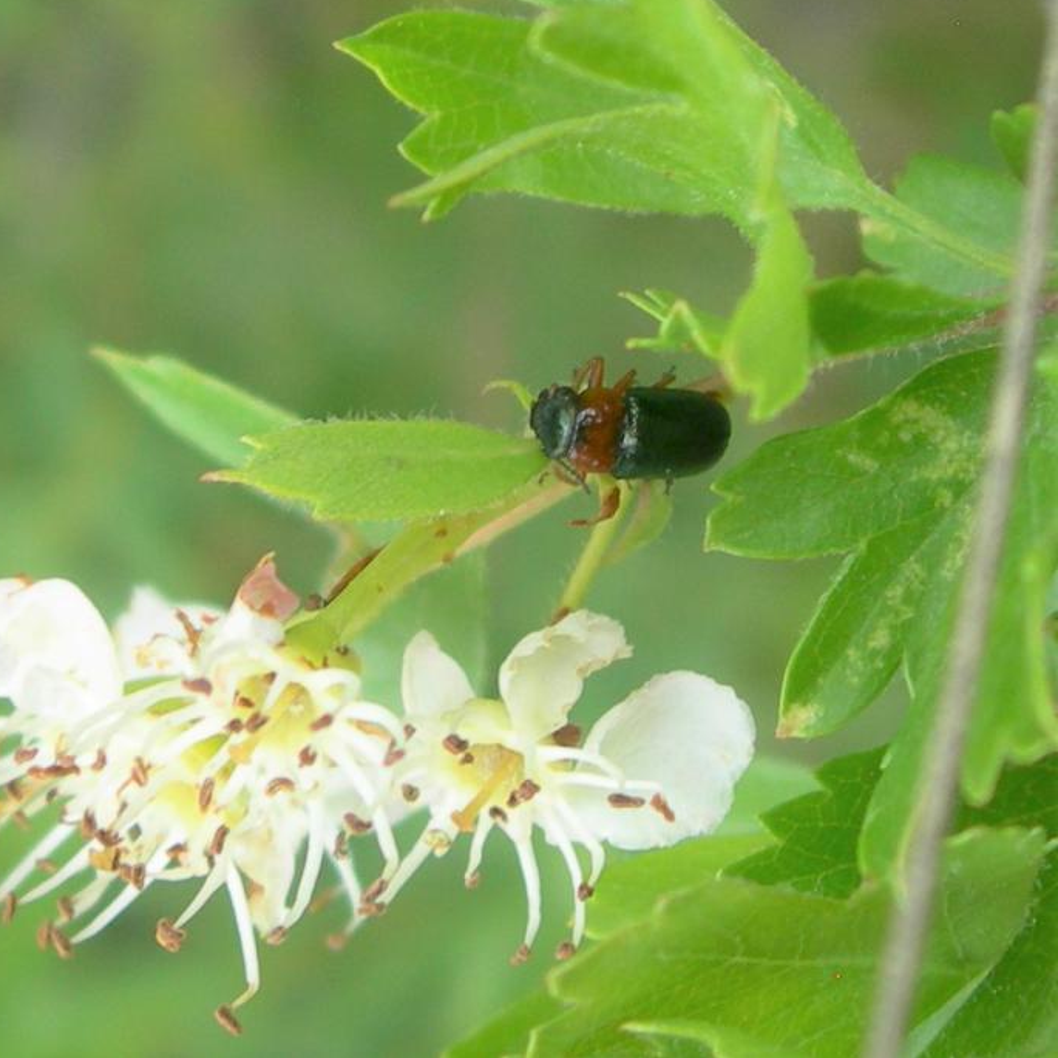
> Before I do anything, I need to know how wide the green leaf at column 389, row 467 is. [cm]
0.3 cm
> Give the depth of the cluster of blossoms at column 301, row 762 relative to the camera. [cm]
9.1 cm
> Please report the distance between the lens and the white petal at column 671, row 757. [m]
0.093 m
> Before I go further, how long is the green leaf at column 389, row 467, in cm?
1.1 cm
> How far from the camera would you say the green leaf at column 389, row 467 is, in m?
0.088 m
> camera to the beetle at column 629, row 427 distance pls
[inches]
3.6 in
